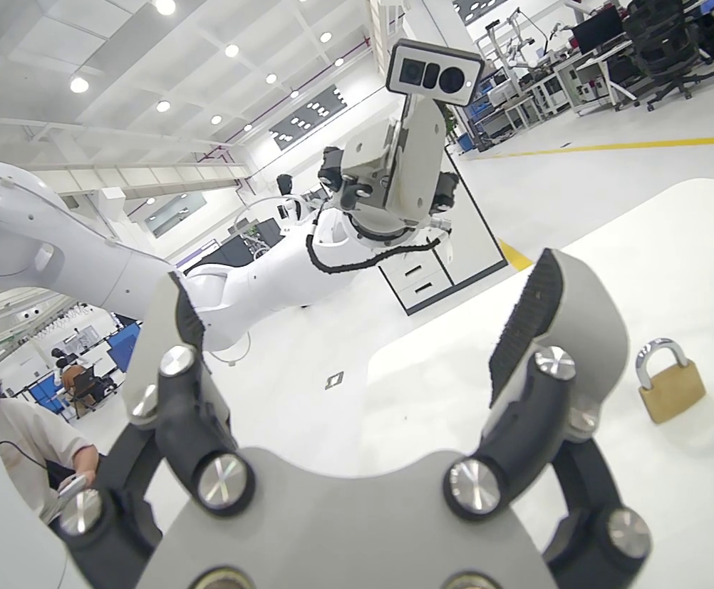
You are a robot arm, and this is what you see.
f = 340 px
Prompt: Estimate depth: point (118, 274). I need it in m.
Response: 0.42

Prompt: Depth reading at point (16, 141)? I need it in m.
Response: 3.97

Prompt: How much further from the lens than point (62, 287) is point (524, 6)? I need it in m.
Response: 4.73

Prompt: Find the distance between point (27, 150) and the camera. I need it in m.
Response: 4.12

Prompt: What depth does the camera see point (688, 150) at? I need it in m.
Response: 2.06

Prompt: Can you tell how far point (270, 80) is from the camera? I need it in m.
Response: 5.60

